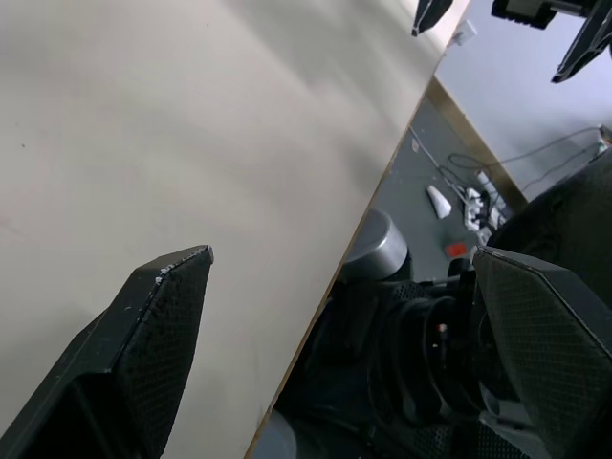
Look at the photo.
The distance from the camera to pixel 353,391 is 11.2 in.
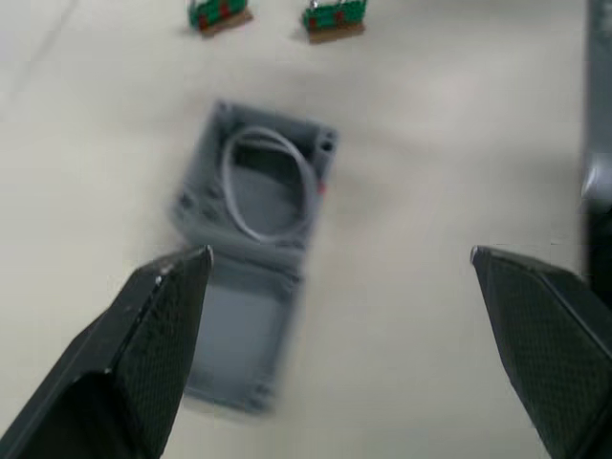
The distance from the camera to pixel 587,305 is 2.6 in.
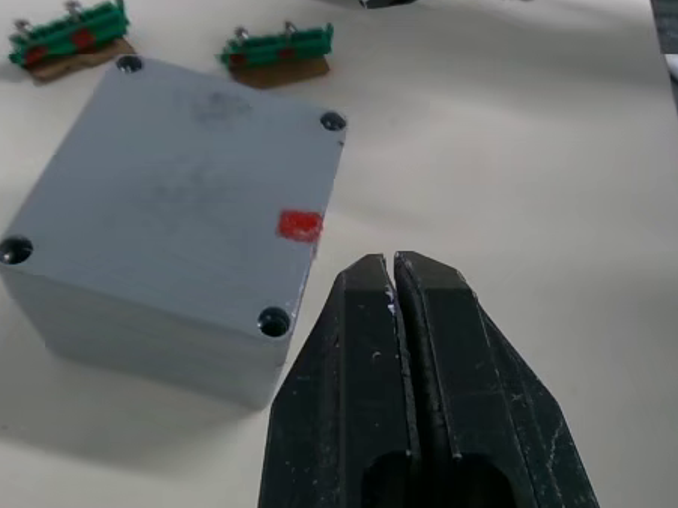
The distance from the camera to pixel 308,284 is 7.9 in.
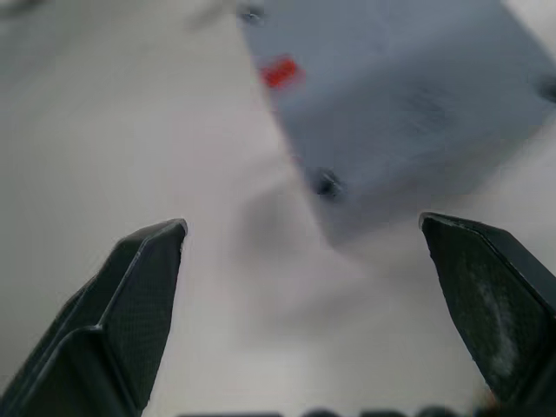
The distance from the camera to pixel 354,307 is 4.8 in.
